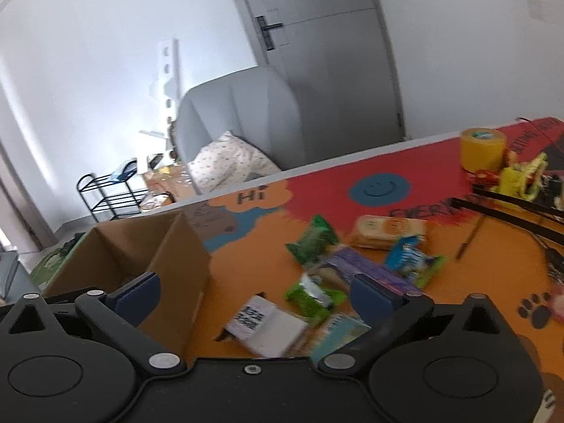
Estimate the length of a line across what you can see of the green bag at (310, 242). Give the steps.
Actual size ~ 5.7 cm
Endpoints: (293, 257), (331, 225)
Apparent size = sqrt((331 - 293)**2 + (257 - 225)**2) = 50 px
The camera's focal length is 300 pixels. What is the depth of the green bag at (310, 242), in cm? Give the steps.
Distance from the camera = focal length * actual size / apparent size = 300 * 5.7 / 50 = 34.2 cm
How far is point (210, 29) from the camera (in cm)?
165.2
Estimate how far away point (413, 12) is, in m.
1.079
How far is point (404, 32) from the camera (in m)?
1.284
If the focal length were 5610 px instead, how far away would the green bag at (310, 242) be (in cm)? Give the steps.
Distance from the camera = focal length * actual size / apparent size = 5610 * 5.7 / 50 = 639.5 cm
